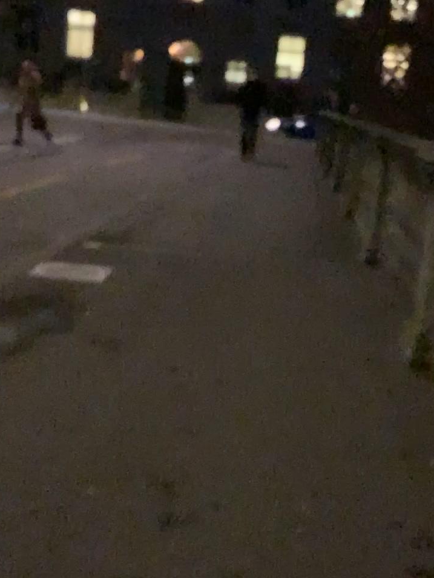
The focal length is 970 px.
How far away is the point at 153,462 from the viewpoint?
3.44 m

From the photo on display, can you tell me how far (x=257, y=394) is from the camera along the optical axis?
14.0 feet

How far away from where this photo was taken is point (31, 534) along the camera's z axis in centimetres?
283

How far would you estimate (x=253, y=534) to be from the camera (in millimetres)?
2916

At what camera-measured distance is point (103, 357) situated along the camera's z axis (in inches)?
184

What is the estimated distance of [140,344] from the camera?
493 cm

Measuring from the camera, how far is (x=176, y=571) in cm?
266
